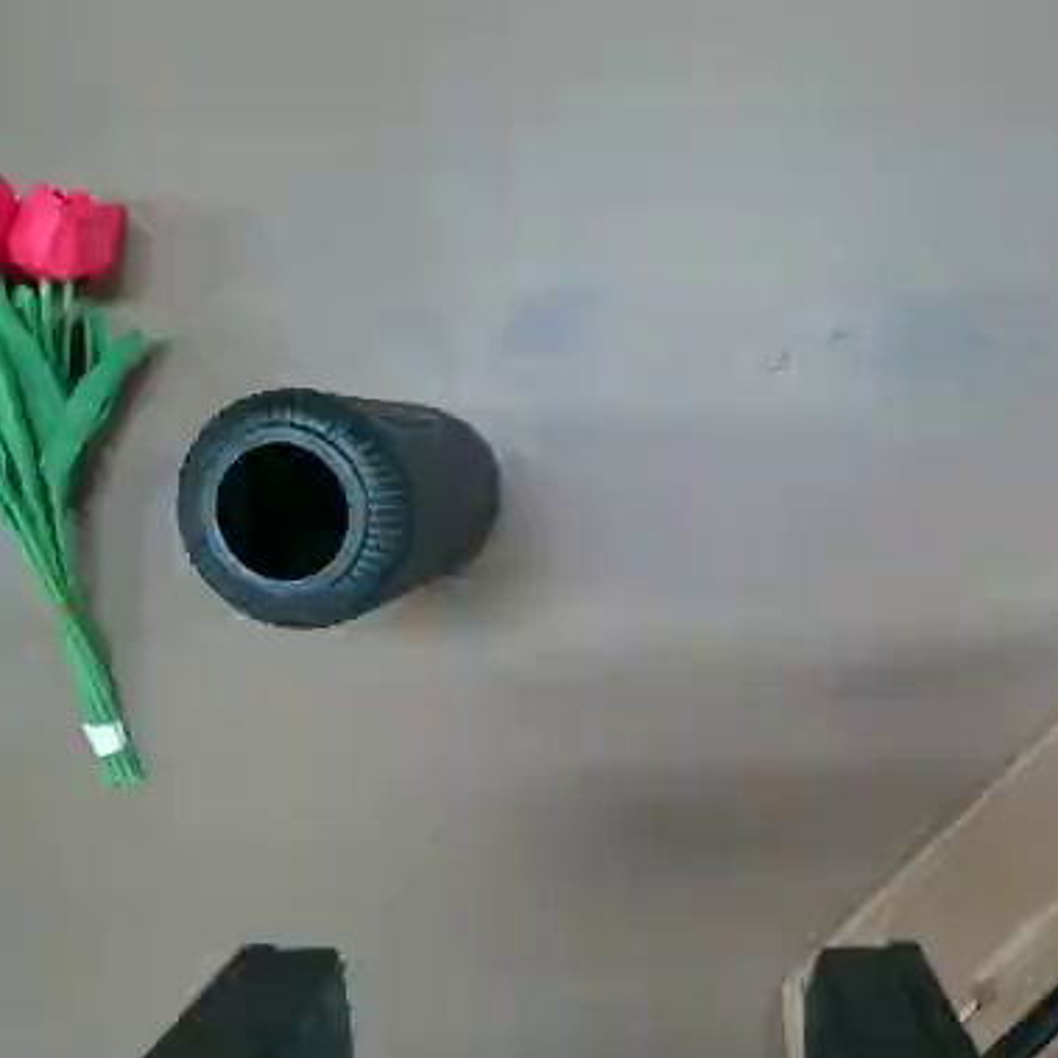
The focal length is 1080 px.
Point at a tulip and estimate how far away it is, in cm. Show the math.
Pixel: (68, 230)
Edges: (52, 278), (80, 193)
Size in the image = √((80 − 52)² + (278 − 193)²) = 89 px
Physical size ≈ 4.5 cm
Distance = focal length × physical size ÷ size in the image = 1080 × 4.5 ÷ 89 = 54.6 cm
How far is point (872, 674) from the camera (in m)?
0.612
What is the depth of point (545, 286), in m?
0.586
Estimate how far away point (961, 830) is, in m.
0.607
